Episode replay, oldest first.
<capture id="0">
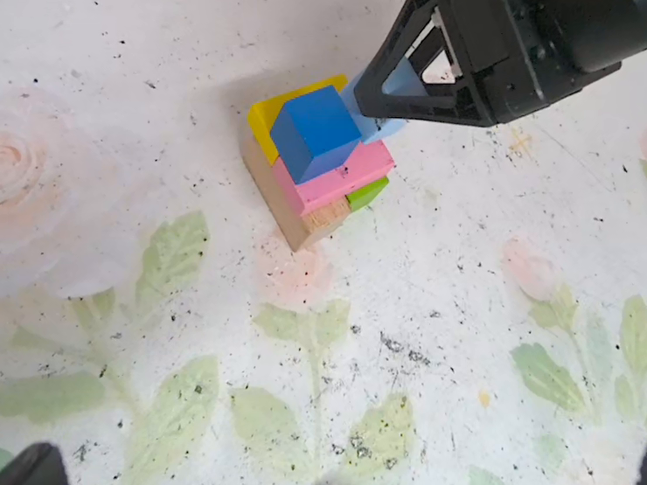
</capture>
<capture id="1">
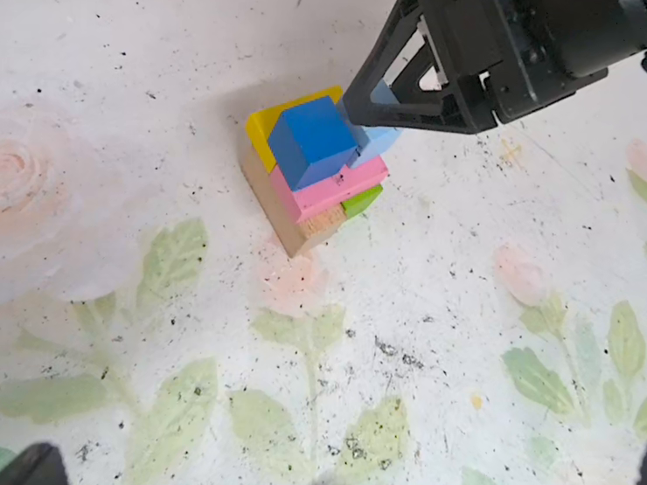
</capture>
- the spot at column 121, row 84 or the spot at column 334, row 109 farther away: spot at column 121, row 84
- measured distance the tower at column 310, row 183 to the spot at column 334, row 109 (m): 0.037
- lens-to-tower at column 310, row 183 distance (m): 0.301
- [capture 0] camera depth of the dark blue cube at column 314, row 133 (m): 0.273
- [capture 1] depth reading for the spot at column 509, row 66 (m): 0.208
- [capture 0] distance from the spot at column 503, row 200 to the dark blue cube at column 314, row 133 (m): 0.176
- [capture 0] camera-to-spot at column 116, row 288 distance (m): 0.297
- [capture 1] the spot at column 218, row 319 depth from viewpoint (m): 0.317
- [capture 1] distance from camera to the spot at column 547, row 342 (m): 0.382
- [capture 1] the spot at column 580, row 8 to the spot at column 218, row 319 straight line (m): 0.220
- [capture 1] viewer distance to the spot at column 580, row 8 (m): 0.203
